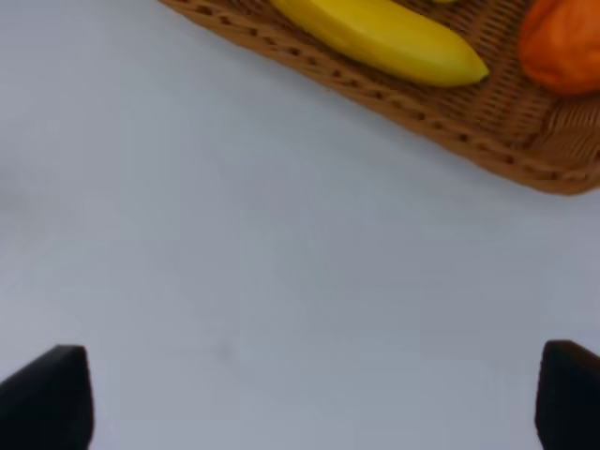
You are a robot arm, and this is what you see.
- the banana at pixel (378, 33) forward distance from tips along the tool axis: 24.6 cm
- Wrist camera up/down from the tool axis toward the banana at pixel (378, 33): up
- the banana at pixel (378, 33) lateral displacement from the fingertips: 4.1 cm to the right
